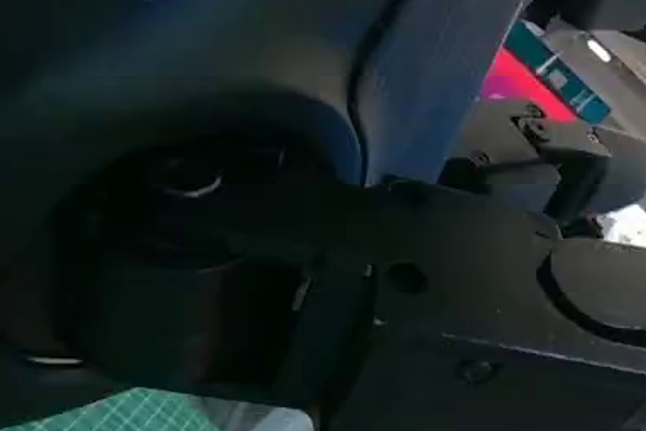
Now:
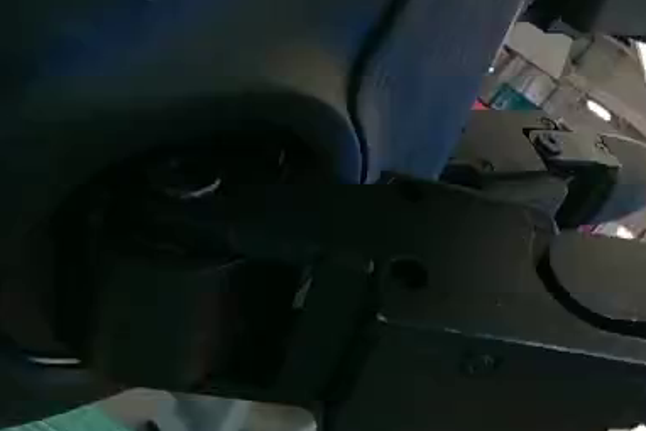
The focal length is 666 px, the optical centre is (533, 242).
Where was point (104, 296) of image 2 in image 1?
on the gripper
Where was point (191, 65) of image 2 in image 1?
on the gripper
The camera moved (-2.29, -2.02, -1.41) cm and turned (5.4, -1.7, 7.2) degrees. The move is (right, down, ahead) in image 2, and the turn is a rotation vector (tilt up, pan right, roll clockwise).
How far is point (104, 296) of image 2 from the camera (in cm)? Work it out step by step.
Same point in image 1: it moves with the camera, so can't triangulate
Depth ~ 5.7 cm
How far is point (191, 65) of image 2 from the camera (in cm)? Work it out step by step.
Same point in image 1: it moves with the camera, so can't triangulate
Depth ~ 5.4 cm
